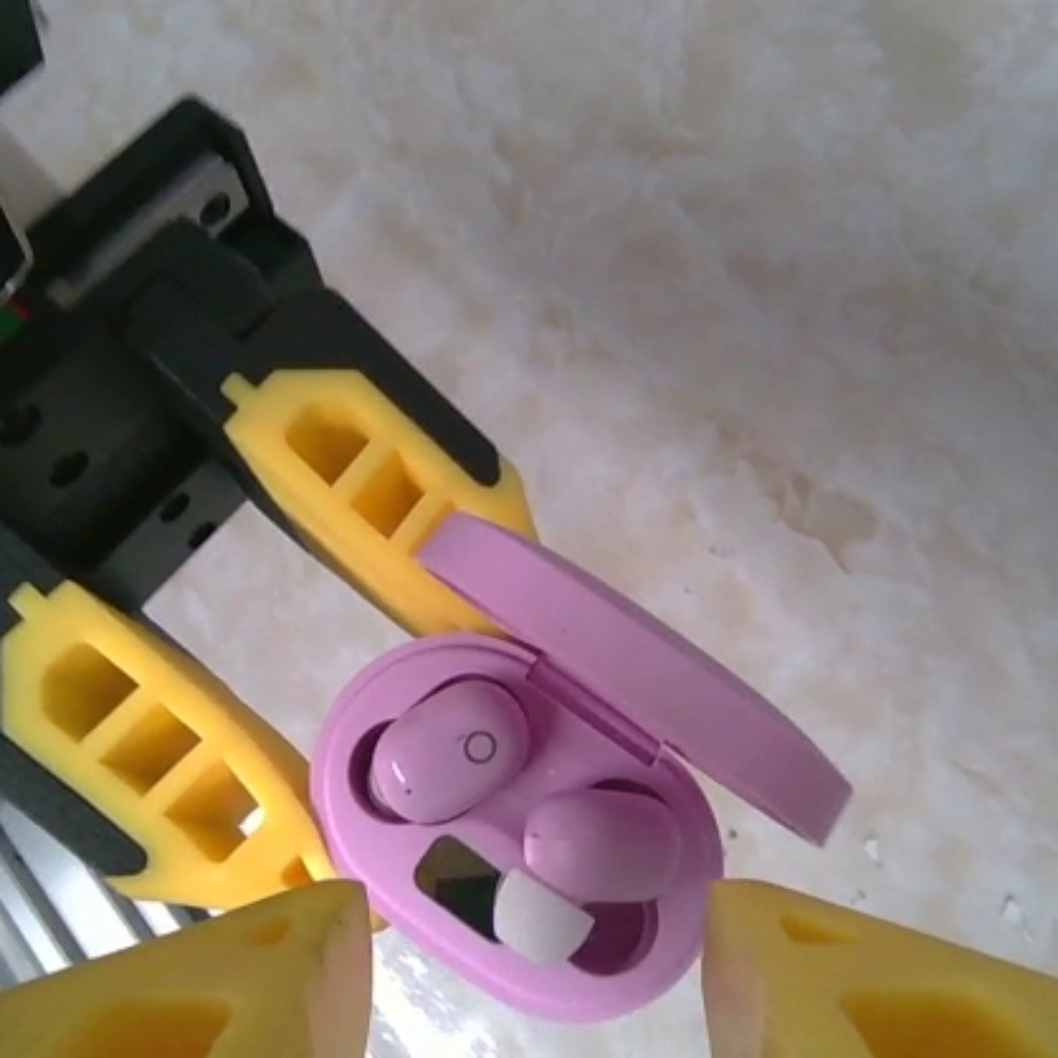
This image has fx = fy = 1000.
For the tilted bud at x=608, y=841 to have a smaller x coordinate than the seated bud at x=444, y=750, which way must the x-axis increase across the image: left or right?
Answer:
left
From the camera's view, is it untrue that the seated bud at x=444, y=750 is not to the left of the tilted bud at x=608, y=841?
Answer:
yes
